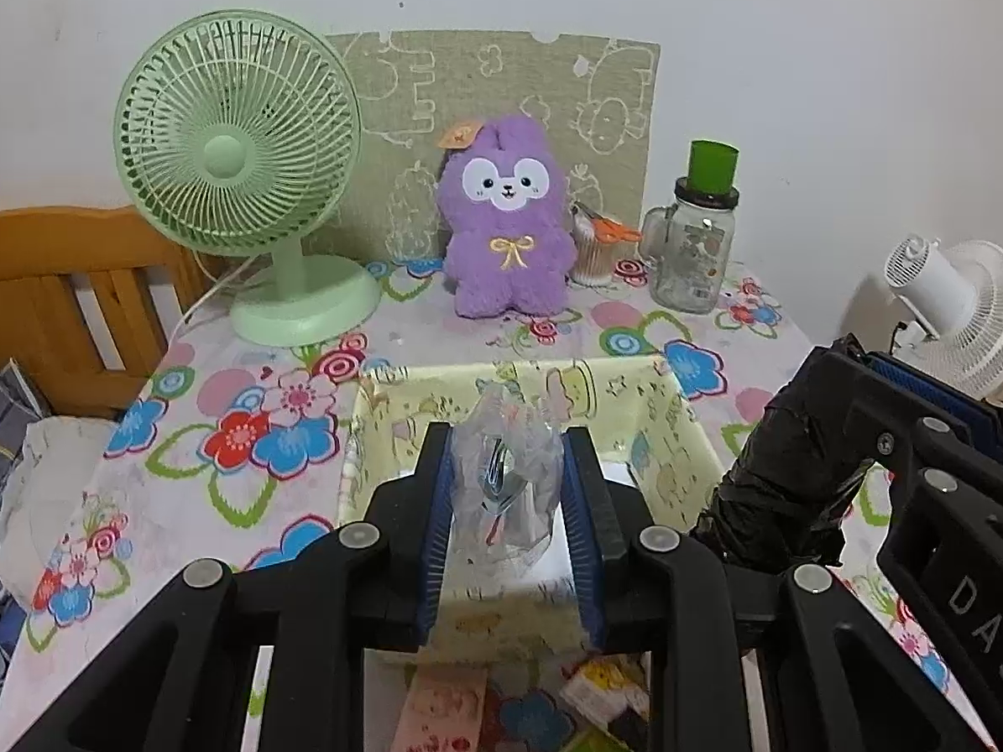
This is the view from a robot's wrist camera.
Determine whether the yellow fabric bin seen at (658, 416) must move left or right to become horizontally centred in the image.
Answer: left
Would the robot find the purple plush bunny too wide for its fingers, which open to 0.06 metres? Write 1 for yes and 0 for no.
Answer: 1
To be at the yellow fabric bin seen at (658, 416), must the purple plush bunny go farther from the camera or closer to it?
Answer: closer
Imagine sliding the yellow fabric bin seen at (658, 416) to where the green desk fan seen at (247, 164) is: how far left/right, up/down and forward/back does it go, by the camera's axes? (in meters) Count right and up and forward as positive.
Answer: -0.299, 0.181, 0.038
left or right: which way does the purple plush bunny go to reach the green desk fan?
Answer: left
